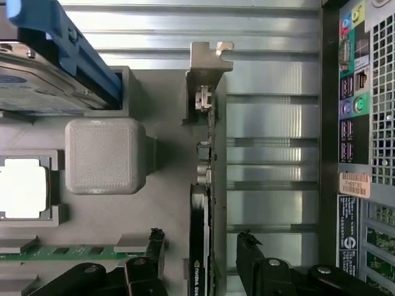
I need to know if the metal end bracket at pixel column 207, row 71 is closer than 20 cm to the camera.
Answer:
yep
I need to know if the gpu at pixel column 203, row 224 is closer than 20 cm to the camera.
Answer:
yep
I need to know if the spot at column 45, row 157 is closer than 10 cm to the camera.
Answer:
nope
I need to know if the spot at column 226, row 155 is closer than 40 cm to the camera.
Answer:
yep
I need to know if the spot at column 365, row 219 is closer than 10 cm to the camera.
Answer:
nope
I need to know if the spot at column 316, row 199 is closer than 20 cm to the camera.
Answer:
nope
